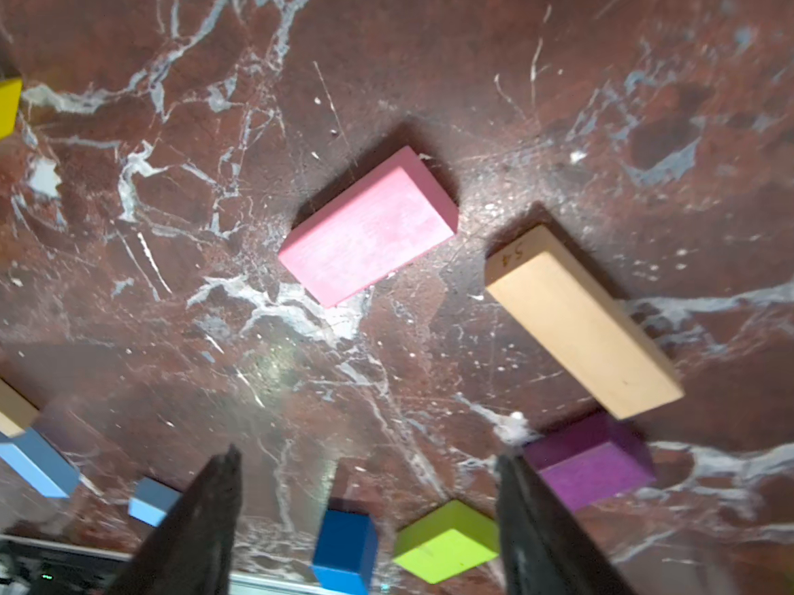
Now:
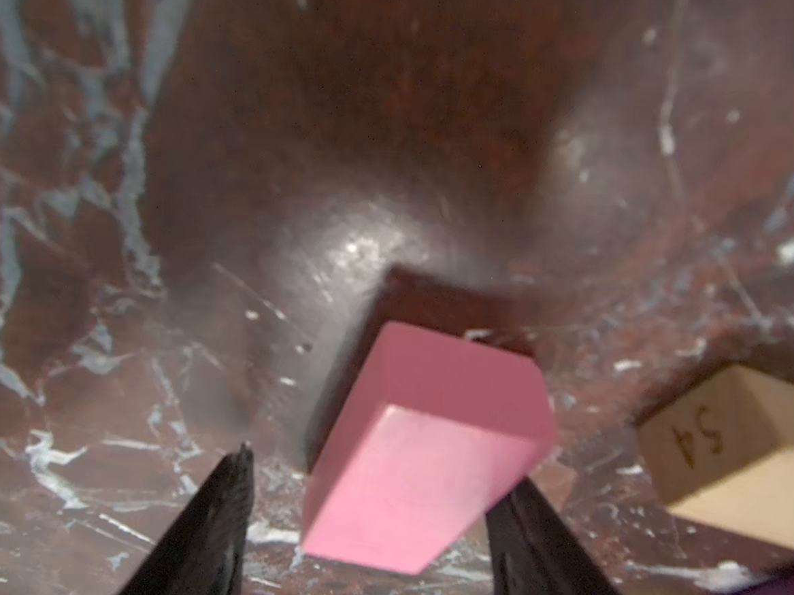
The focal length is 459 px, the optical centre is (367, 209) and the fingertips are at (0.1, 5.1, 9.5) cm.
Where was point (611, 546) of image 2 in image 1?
[451, 371]
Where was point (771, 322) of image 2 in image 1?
[562, 200]
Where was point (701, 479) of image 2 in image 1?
[506, 271]
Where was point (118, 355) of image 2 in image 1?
[231, 101]
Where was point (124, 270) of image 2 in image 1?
[267, 48]
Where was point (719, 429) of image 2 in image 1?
[523, 250]
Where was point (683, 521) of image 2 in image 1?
[497, 355]
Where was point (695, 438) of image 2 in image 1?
[511, 256]
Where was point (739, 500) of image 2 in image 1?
[520, 287]
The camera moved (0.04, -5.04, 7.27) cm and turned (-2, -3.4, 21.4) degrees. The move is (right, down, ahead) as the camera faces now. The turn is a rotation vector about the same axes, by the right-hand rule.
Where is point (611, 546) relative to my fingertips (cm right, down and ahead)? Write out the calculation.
Same point in image 1: (451, 371)
Lens distortion: small
Corrected for the turn = (451, 371) rotated by (2, 3.4, -21.4) degrees = (529, 309)
Disparity in y = 309 - 546 = -237 px
Pixels from centre = 309 - 209 = 100 px
Depth = (focal length * move down - pixels from centre * move ahead) / disparity = (459 * (-5.04) - 100 * 7.27) / (-237) = (-2313.36 - 727) / (-237) = -3040.36 / (-237) = 12.8 cm
Right of the camera ~ 6.8 cm
Down from the camera ~ 8.8 cm
Offset = (right, down, depth) - fingertips = (6.8, 8.8, 12.8) - (0.1, 5.1, 9.5) = (6.7, 3.7, 3.3) cm
Between the fingers? no
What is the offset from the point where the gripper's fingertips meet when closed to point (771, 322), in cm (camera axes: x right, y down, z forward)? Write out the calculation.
Same point in image 1: (562, 200)
Lens distortion: small
Corrected for the turn = (562, 200) rotated by (2, 3.4, -21.4) degrees = (575, 106)
Disparity in y = 106 - 322 = -216 px
Pixels from centre = 106 - 209 = -103 px
Depth = (focal length * move down - pixels from centre * move ahead) / disparity = (459 * (-5.04) - (-103) * 7.27) / (-216) = (-2313.36 - (-748.81)) / (-216) = -1564.55 / (-216) = 7.2 cm
Right of the camera = (x - centre x) * depth / focal length = (771 - 367) * 7.2 / 459 = 6.3 cm
Down from the camera = (y - centre y) * depth / focal length = (322 - 209) * 7.2 / 459 = 1.8 cm
Offset = (right, down, depth) - fingertips = (6.3, 1.8, 7.2) - (0.1, 5.1, 9.5) = (6.2, -3.3, -2.3) cm
Between the fingers? no
